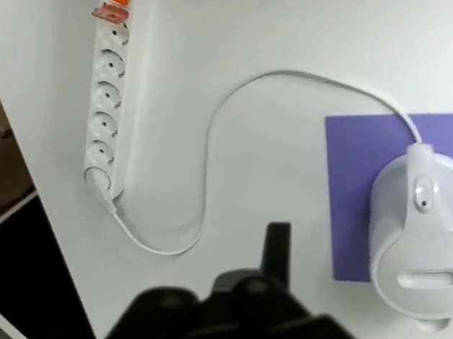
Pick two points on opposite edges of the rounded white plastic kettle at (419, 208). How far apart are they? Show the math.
True span: about 20.8 cm
Edges: (408, 147), (439, 321)
Span in pixels = sqrt((439 - 408)^2 + (321 - 147)^2) = 177 px
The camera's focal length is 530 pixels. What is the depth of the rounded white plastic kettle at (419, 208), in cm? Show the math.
Distance = focal length * true span / span in pixels = 530 * 20.8 / 177 = 62.3 cm
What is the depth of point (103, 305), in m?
0.90
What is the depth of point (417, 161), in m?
0.62
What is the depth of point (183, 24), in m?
0.66
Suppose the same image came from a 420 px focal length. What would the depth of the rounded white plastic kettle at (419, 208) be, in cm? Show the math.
Distance = focal length * true span / span in pixels = 420 * 20.8 / 177 = 49.4 cm
